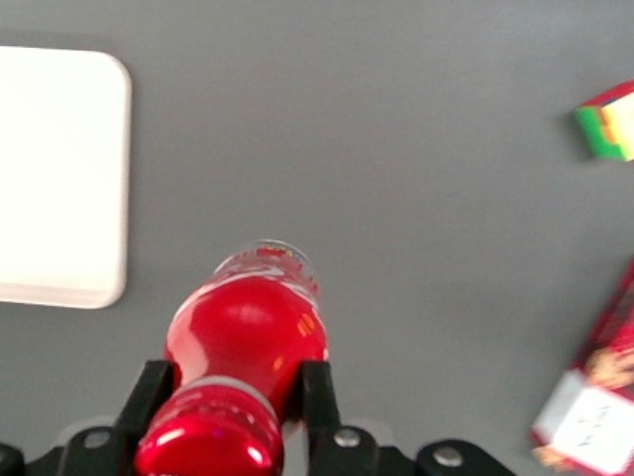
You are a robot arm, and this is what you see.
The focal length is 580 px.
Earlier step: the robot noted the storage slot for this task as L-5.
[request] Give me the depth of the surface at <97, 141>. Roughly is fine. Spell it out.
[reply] Fifty-seven centimetres.
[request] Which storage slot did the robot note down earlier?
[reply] The robot noted storage slot L-5.
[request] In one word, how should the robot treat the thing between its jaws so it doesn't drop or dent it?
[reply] Gently
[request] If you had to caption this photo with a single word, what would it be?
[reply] Grasping
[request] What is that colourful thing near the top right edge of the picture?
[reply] A multicoloured puzzle cube
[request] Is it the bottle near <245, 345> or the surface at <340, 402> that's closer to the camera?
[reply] The bottle near <245, 345>.
